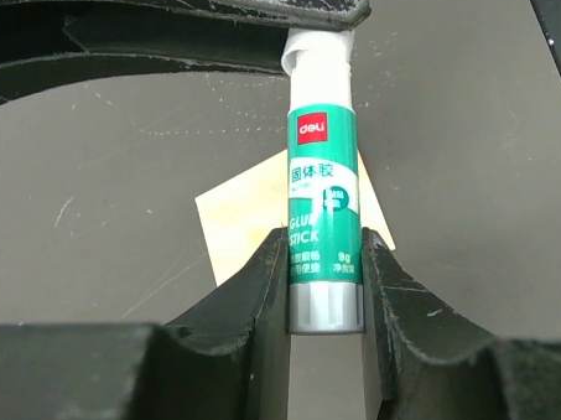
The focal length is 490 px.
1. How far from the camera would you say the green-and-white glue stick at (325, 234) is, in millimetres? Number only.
118
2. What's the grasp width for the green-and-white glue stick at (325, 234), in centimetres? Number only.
1.8
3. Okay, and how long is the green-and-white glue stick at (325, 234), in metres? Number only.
0.084
